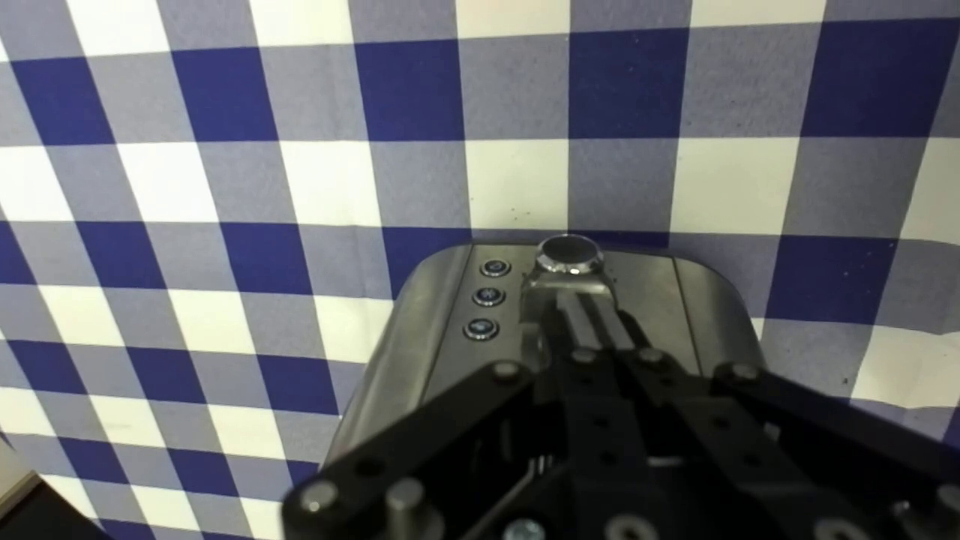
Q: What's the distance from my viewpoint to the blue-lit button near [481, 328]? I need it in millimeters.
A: 178 mm
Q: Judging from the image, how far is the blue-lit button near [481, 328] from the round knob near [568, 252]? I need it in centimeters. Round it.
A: 4 cm
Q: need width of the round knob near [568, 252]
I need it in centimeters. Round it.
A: 2 cm
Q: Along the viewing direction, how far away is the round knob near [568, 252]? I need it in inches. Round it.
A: 8 in
